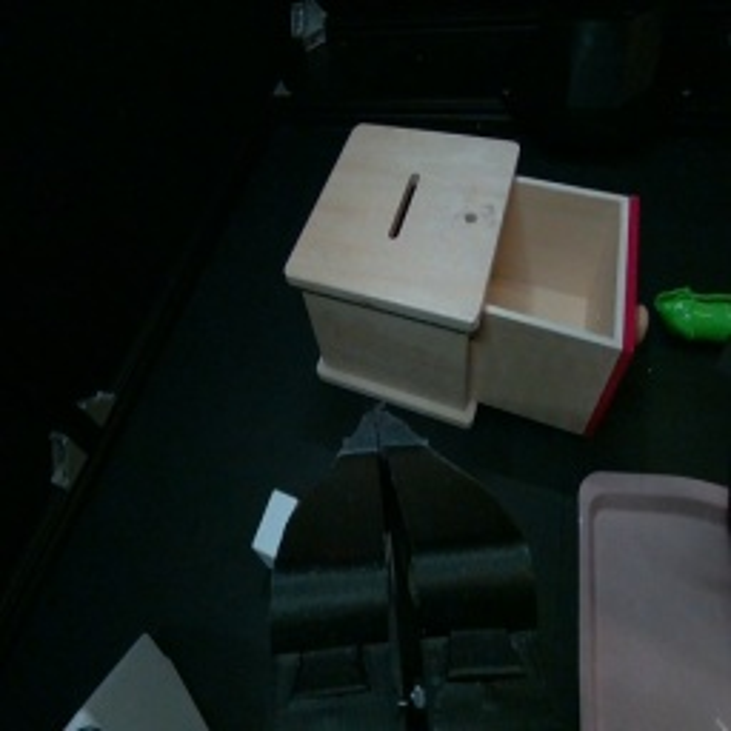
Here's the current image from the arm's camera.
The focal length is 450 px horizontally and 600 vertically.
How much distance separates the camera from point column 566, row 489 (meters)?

approx. 0.346 meters

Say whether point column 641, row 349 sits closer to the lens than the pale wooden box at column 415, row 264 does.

no

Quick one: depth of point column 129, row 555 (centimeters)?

approx. 39.1 centimeters

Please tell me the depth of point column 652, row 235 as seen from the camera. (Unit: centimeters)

approx. 44.6 centimeters

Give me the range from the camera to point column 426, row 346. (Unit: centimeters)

approx. 33.8 centimeters

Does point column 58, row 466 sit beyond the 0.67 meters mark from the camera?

no

